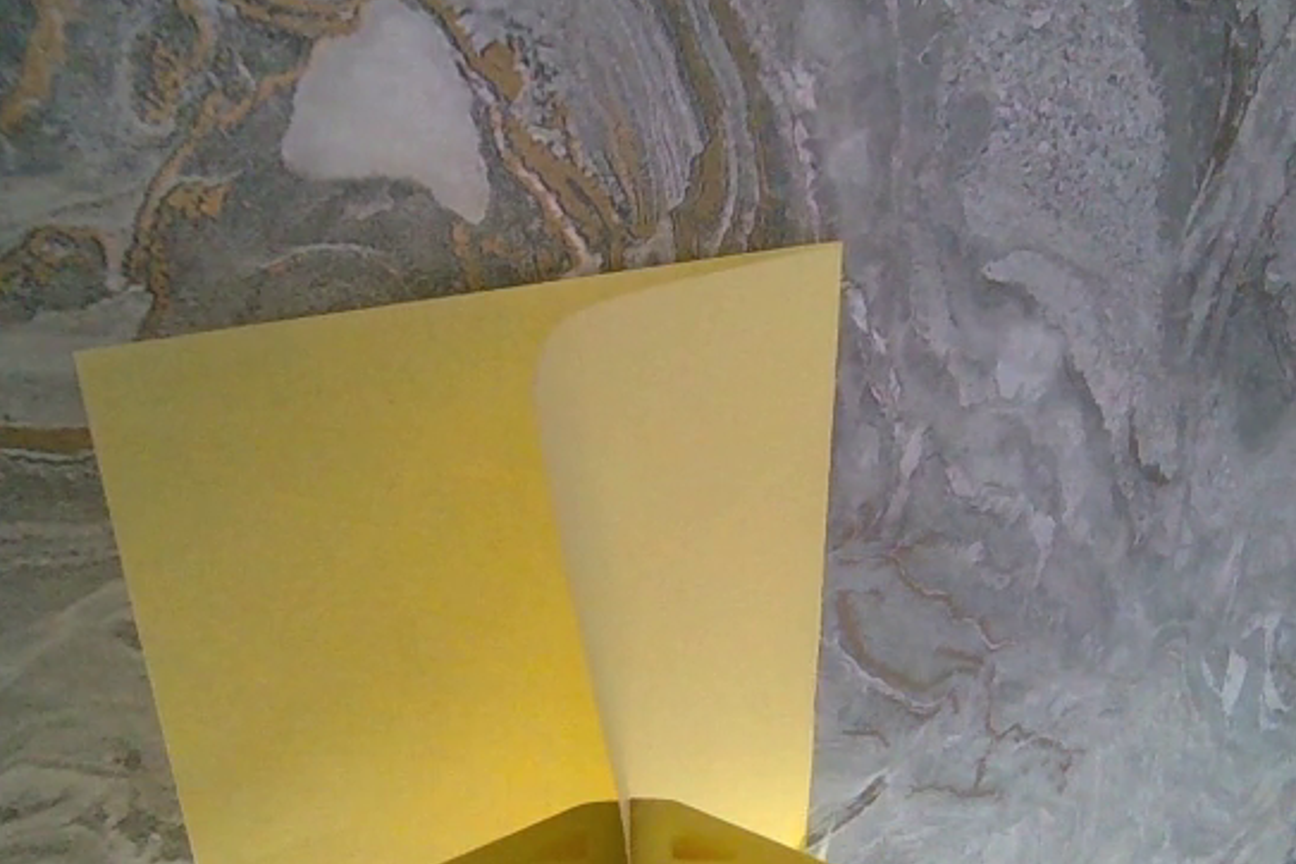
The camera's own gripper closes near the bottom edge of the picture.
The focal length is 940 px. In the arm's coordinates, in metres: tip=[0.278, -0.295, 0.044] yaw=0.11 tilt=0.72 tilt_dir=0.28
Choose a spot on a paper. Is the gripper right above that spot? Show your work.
Paper: pixel (368, 571)
Going straight down, the gripper lands at: (470, 735)
Gap right in the image: about -0.010 m
Gap up in the image: about 0.024 m
Image right, in the arm's axes = (cos(yaw), sin(yaw)) = (cos(0.11), sin(0.11)) = (0.994, 0.110)
Image up, in the arm's axes = (-sin(yaw), cos(yaw)) = (-0.110, 0.994)
Move = gap right * image right + gap up * image up = -0.010 * (0.994, 0.110) + 0.024 * (-0.110, 0.994) = (-0.013, 0.023) m
Target = tip + move = (0.278, -0.295) + (-0.013, 0.023) = (0.265, -0.272) m
Distance to move = sqrt((-0.013)^2 + 0.023^2) = 0.026 m
Lined up (within 0.02 m)? 0.026 >= 0.02, so no
